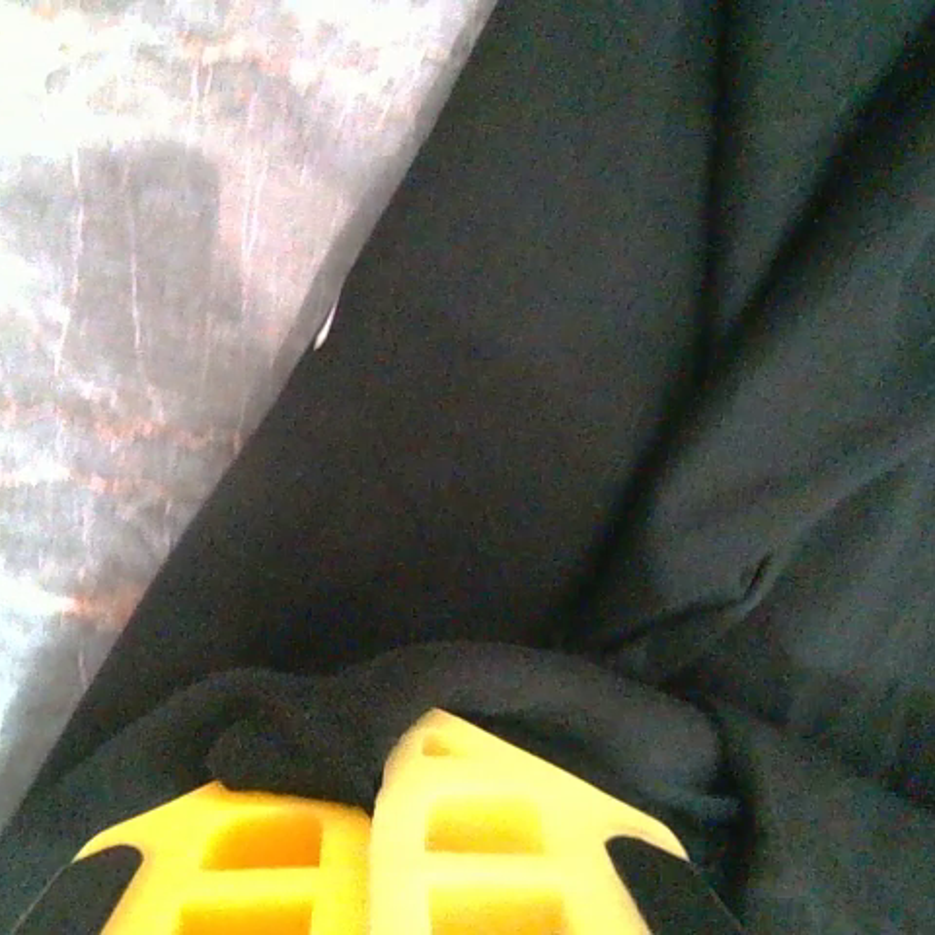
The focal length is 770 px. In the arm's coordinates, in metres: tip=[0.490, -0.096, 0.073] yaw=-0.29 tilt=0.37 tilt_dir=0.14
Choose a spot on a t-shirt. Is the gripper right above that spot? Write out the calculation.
T-shirt: at (567, 353)
Spot straight below the gripper: (282, 585)
Error right in the image ≈ 0.055 m
Error up in the image ≈ 0.038 m
Image right, in the arm's axes = (cos(yaw), sin(yaw)) = (cos(-0.29), sin(-0.29)) = (0.958, -0.286)
Image up, in the arm's axes = (-sin(yaw), cos(yaw)) = (0.286, 0.958)
Move = error right * image right + error up * image up = 0.055 * (0.958, -0.286) + 0.038 * (0.286, 0.958) = (0.064, 0.021) m
New position = tip + move = (0.490, -0.096) + (0.064, 0.021) = (0.554, -0.075) m
Distance to move = sqrt(0.064^2 + 0.021^2) = 0.067 m
Lined up (within 0.02 m)? 0.067 >= 0.02, so no
